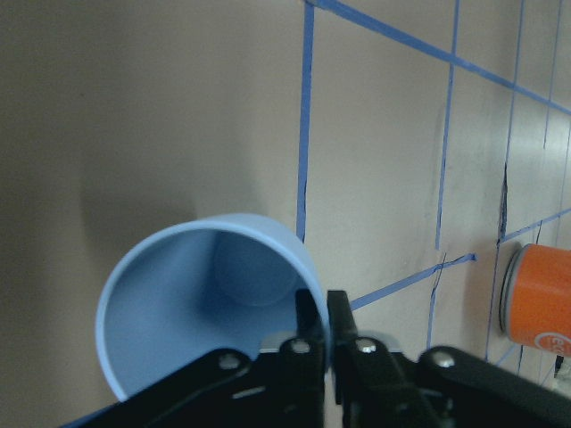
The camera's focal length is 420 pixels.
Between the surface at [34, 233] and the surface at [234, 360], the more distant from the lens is the surface at [34, 233].
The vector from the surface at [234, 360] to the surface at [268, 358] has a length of 0.3 in.
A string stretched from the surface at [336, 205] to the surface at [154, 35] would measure 7.1 in.
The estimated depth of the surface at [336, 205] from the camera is 12.9 in.
